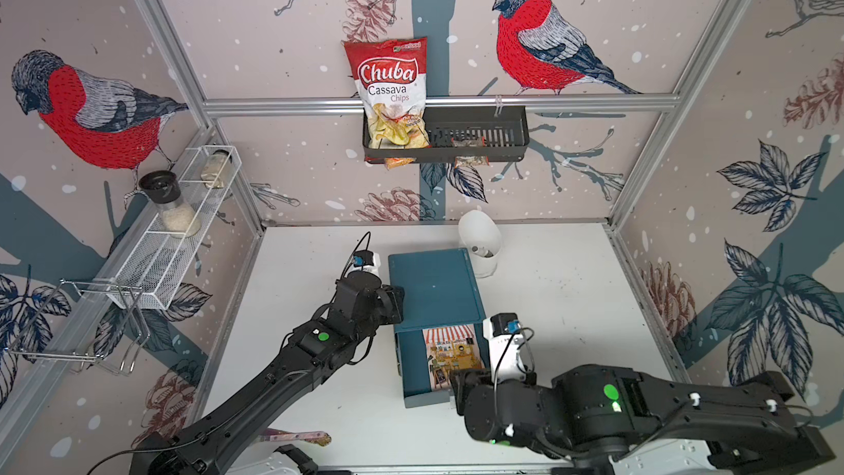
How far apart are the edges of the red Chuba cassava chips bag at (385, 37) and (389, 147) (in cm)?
23.7
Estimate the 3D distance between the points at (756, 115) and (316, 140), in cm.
101.6
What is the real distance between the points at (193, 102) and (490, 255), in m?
0.842
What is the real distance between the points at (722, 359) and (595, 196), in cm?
58.3
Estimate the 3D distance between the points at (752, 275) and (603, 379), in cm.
62.5
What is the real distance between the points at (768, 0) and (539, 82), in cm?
43.5
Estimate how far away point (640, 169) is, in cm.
109.6
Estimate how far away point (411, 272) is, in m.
0.822
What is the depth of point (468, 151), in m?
0.920
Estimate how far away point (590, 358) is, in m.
0.936
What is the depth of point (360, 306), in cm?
58.9
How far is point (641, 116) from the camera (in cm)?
101.4
